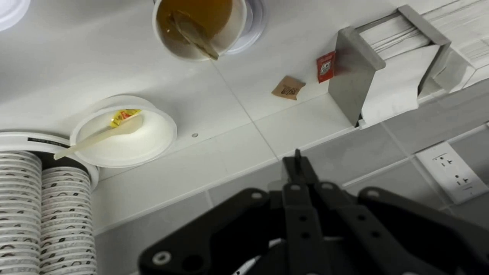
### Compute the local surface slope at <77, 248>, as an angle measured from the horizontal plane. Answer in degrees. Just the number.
88

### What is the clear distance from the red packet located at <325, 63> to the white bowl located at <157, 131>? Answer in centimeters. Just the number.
29.1

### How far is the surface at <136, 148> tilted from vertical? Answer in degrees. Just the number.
40

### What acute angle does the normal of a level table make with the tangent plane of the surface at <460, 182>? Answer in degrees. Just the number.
4

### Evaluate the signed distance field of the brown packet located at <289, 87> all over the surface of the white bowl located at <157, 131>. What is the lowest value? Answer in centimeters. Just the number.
20.8

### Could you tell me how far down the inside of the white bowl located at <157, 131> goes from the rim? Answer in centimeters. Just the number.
4.2

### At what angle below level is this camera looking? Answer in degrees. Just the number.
32

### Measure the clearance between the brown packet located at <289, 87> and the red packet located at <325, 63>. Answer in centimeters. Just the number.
2.9

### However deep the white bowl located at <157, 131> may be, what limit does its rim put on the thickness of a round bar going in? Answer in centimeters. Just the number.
14.2

